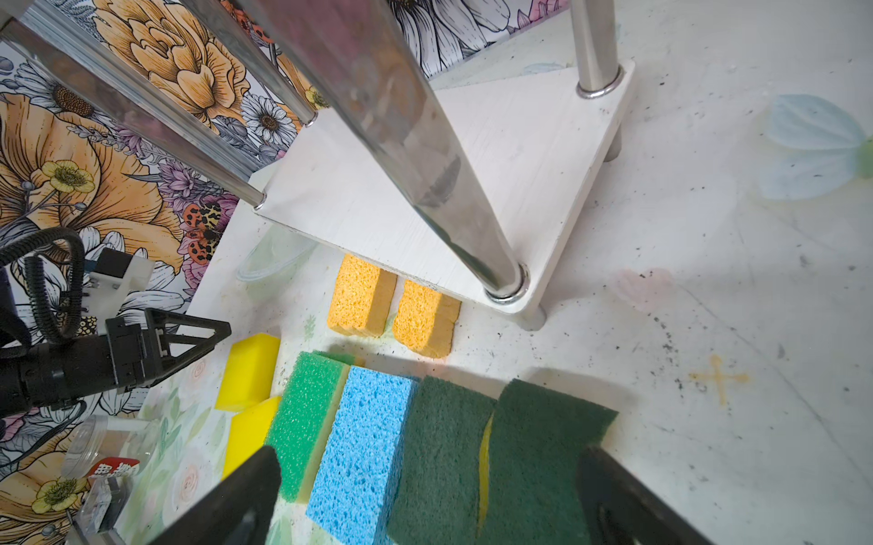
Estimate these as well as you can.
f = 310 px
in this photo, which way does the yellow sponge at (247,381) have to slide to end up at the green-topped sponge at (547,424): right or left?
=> Right
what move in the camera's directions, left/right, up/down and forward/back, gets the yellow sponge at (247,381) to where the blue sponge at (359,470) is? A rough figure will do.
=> Right 17 centimeters, down 3 centimeters and back 14 centimeters
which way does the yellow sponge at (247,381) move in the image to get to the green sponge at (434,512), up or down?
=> Down
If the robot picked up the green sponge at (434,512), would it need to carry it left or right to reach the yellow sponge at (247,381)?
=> Left
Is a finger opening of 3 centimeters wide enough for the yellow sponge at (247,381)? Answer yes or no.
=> No
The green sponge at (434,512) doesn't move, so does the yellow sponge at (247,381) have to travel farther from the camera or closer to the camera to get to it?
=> Closer
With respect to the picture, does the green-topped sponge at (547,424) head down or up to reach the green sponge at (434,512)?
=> Down
